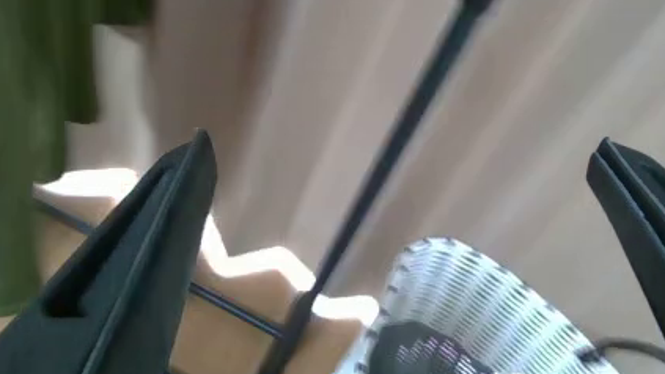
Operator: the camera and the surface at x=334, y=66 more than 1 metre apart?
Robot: No
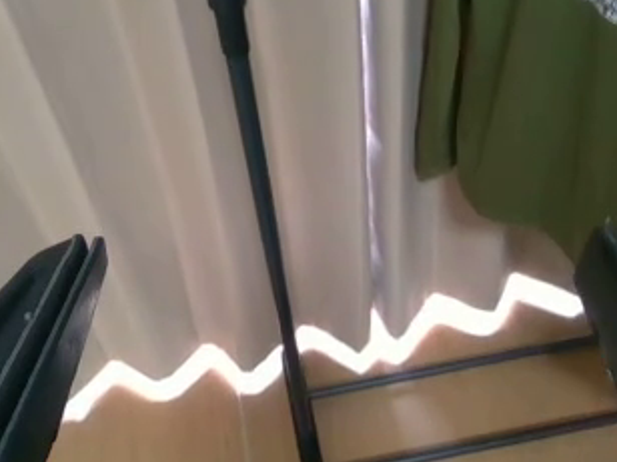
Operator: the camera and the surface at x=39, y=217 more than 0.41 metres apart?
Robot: Yes
